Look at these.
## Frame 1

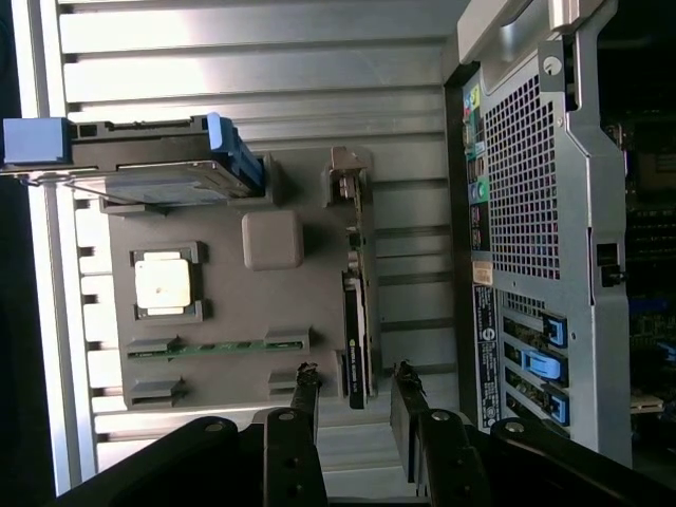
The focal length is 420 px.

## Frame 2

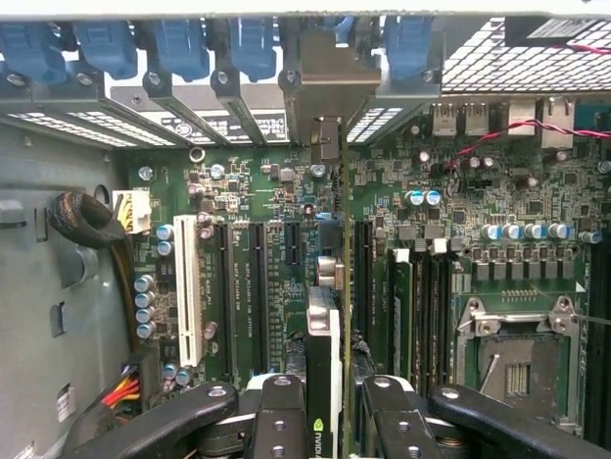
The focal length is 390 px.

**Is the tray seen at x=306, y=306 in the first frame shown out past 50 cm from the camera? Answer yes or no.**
no

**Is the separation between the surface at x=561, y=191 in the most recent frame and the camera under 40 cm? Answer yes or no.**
yes

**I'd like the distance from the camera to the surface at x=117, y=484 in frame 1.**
7.7 cm

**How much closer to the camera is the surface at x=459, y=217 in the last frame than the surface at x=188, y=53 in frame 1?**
11.5 cm

